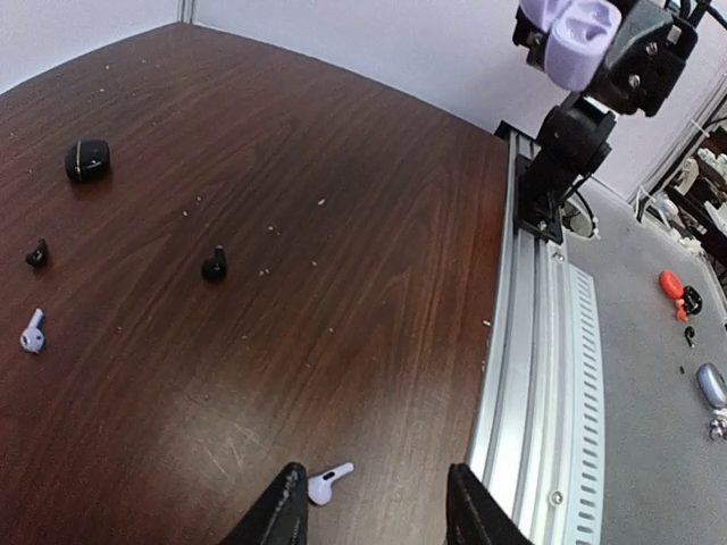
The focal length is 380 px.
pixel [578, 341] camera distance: 13 inches
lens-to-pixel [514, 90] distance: 23 inches
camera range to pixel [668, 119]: 20 inches
